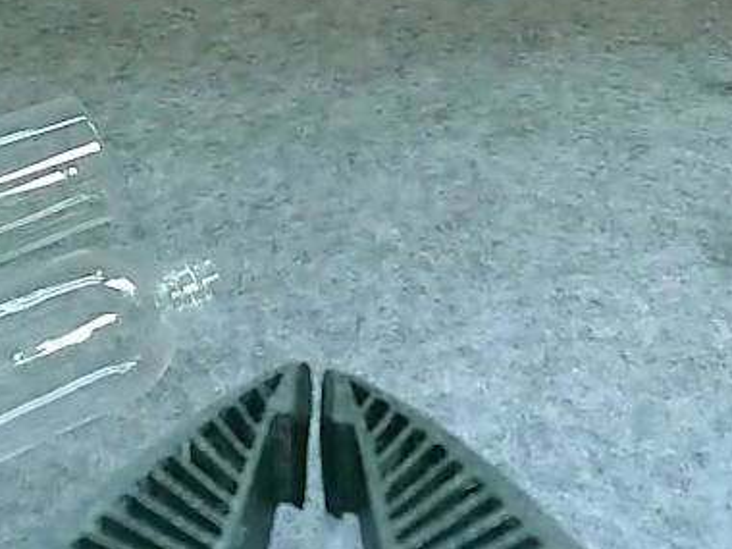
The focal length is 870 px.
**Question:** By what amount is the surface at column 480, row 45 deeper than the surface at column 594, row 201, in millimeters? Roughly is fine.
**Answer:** 67

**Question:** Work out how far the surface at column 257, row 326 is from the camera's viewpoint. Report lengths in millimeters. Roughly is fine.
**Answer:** 253

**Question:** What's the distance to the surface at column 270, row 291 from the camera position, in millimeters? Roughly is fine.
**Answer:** 263

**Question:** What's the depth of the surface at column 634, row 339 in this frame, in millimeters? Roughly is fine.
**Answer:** 256

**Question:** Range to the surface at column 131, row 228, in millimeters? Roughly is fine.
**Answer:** 281

